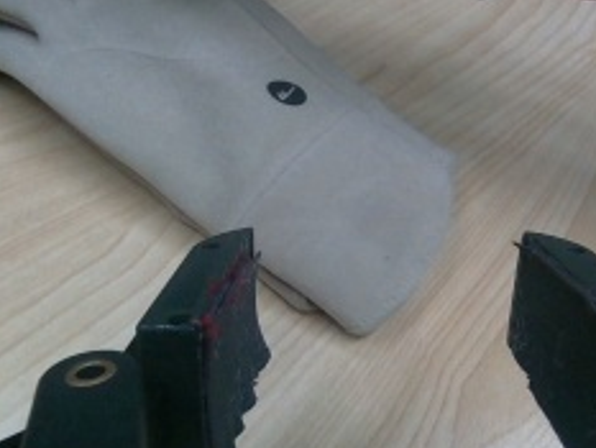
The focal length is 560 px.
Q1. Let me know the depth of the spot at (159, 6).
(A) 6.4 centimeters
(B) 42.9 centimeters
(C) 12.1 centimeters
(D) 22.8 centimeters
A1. D

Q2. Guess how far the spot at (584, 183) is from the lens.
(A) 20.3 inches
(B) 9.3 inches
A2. B

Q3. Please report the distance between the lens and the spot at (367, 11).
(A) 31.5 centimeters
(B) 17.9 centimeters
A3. A

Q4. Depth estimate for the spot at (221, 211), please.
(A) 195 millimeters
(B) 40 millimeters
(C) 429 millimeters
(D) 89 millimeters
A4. A

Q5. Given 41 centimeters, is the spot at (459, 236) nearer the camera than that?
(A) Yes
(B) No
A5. A

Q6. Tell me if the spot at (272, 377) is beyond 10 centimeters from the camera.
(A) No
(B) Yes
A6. B

